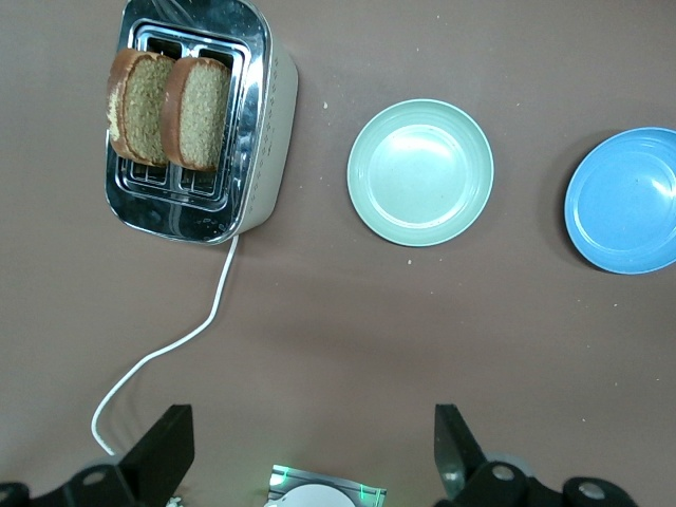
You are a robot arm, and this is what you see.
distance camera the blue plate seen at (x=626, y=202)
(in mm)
562 mm
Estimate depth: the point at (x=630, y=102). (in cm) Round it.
54 cm
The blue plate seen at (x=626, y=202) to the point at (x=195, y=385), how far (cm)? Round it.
70 cm
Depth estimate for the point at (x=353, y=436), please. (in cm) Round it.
67 cm
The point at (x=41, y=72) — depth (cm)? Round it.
58 cm
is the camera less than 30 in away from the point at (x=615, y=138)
yes
